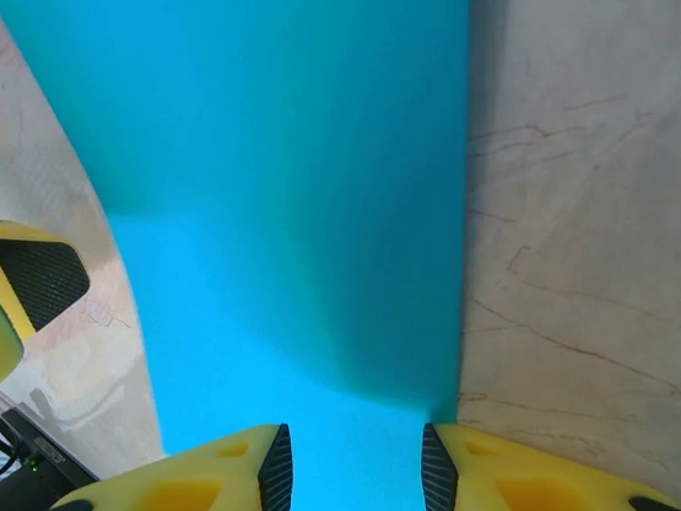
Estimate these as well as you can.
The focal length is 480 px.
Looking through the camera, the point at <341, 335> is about 9 centimetres away.
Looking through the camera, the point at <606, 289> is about 6 centimetres away.
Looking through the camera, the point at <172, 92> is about 9 centimetres away.
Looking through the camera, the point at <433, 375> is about 8 centimetres away.
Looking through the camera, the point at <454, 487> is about 7 centimetres away.
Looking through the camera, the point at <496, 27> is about 5 centimetres away.
